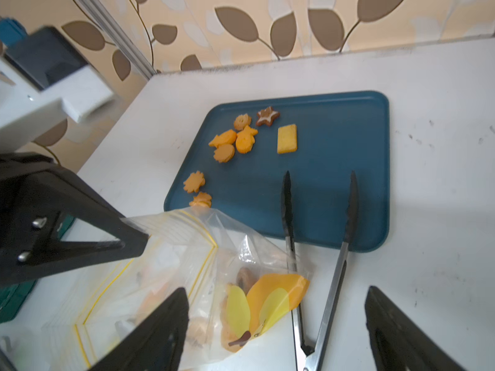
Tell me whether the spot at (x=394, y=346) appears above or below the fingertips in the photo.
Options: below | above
below
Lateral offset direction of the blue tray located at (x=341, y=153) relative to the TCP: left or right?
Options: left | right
right
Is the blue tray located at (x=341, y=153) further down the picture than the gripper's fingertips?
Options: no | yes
no
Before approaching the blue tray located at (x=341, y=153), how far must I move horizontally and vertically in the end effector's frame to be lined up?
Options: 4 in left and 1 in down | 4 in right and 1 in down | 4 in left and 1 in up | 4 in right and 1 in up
4 in right and 1 in down
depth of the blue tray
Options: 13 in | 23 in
13 in
